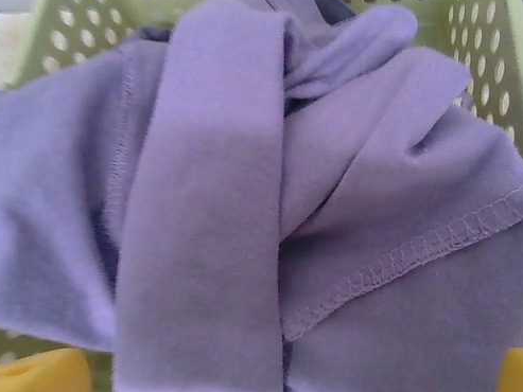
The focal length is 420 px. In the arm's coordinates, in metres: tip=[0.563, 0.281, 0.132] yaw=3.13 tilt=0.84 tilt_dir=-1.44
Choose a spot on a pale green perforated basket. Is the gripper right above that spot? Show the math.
Pale green perforated basket: pixel (483, 17)
Going straight down, the gripper lands at: (307, 371)
Offset right in the picture: about 0.082 m
Offset up in the picture: about 0.155 m
Picture right, in the arm's axes = (cos(yaw), sin(yaw)) = (cos(3.13), sin(3.13)) = (-1.000, 0.012)
Picture up, in the arm's axes = (-sin(yaw), cos(yaw)) = (-0.012, -1.000)
Move = offset right * picture right + offset up * picture up = 0.082 * (-1.000, 0.012) + 0.155 * (-0.012, -1.000) = (-0.084, -0.154) m
Target = tip + move = (0.563, 0.281) + (-0.084, -0.154) = (0.479, 0.127) m
Length of the move = sqrt((-0.084)^2 + (-0.154)^2) = 0.175 m
Lined up (within 0.02 m)? 0.175 >= 0.02, so no
